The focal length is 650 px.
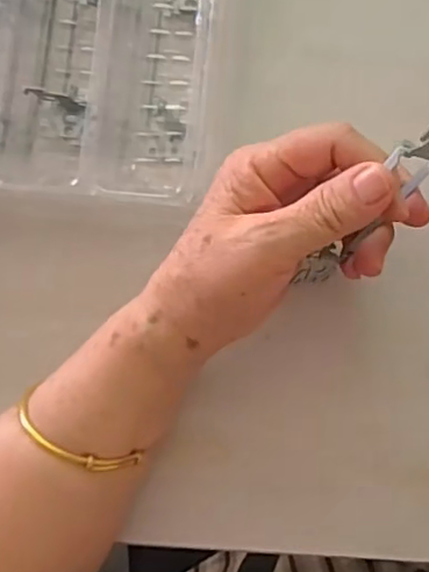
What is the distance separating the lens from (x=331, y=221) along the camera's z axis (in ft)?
0.90

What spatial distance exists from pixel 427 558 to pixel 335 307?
14.9 centimetres

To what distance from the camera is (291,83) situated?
1.232 feet

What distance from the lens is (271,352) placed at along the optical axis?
0.36 meters

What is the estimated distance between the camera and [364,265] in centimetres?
31.8

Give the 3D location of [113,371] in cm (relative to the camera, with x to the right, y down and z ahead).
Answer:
(-4.5, 3.9, 32.0)

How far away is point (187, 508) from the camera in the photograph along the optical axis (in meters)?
0.37

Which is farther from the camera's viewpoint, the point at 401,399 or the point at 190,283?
the point at 401,399

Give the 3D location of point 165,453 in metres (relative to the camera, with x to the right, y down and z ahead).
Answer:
(-0.024, 0.091, 0.369)

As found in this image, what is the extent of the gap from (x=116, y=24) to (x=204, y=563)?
364 mm

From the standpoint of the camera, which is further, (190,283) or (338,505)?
(338,505)

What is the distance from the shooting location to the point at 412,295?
35.6 centimetres

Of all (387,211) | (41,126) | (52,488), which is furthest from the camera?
(41,126)

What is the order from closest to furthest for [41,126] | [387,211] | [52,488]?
[387,211], [52,488], [41,126]

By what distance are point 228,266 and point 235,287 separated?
0.033 feet

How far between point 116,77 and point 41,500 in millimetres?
219

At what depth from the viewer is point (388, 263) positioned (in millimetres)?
356

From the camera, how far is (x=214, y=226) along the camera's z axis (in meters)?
0.29

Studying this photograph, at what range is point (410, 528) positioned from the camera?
13.89 inches

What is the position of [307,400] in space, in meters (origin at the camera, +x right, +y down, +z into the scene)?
(0.053, 0.063, 0.358)

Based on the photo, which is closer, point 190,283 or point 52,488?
point 190,283

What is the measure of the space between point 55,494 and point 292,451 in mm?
120

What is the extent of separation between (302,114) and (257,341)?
0.14 meters
